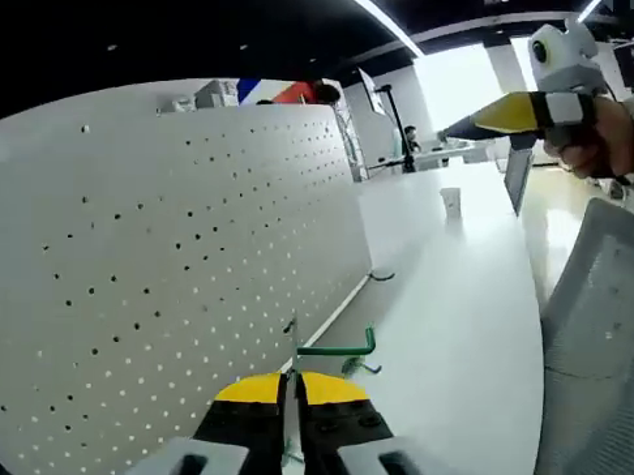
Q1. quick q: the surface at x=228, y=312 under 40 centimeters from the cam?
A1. Yes.

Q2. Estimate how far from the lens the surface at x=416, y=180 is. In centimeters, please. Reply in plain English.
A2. From the viewpoint of this photo, the surface at x=416, y=180 is 159.1 centimeters away.

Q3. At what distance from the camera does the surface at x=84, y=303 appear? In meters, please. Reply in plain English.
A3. Looking through the camera, the surface at x=84, y=303 is about 0.172 meters away.

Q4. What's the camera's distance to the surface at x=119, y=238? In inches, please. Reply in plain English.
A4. The camera sees the surface at x=119, y=238 at a depth of 8.1 inches.

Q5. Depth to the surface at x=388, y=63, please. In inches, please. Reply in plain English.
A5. The estimated depth of the surface at x=388, y=63 from the camera is 187.7 inches.

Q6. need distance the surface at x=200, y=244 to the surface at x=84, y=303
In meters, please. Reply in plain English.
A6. The surface at x=200, y=244 and the surface at x=84, y=303 sit about 0.140 meters from each other.

